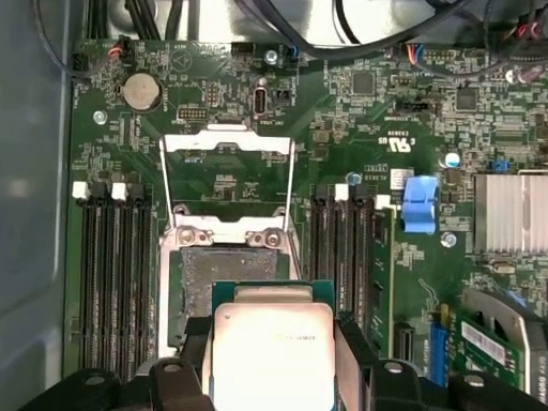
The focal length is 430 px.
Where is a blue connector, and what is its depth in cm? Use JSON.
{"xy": [422, 202], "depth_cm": 23.0}
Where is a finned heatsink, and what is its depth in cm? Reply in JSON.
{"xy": [520, 212], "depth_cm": 22.2}
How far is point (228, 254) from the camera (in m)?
0.230
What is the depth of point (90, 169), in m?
0.235
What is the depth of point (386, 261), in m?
0.206
